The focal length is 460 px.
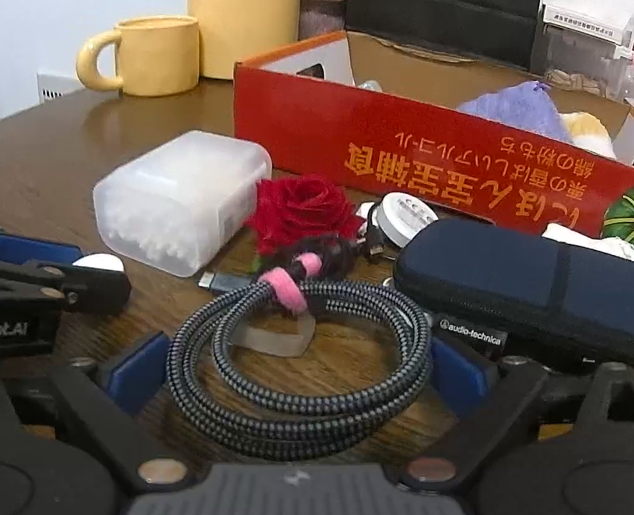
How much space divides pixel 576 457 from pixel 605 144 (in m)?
0.347

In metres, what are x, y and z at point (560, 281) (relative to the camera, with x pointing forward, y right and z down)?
(0.167, 0.098, 0.011)

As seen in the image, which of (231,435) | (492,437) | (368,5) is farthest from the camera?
(368,5)

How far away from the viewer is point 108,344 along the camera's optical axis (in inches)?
7.03

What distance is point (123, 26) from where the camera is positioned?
44.7 centimetres

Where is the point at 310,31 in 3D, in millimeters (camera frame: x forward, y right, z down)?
(600, -7, -320)

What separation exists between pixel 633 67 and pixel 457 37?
0.255m

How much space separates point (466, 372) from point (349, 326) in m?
0.092

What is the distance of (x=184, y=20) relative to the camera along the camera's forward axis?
47.0cm

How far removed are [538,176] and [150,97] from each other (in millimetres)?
389

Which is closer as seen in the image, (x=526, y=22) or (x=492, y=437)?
(x=492, y=437)

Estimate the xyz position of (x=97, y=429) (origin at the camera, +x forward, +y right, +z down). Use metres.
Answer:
(0.064, -0.035, 0.028)

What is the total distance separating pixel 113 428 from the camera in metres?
0.065

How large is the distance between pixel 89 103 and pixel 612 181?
48.0 cm

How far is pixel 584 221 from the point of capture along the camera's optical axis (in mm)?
249

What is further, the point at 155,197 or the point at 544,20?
the point at 544,20

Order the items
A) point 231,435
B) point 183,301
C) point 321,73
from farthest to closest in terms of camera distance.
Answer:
point 321,73 → point 183,301 → point 231,435

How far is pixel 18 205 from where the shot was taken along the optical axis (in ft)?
0.854

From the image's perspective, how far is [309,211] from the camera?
22.8 cm

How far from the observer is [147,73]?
1.428 feet

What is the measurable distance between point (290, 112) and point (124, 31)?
10.16 inches

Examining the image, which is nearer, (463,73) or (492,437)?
(492,437)

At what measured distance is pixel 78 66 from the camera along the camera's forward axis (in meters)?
0.394
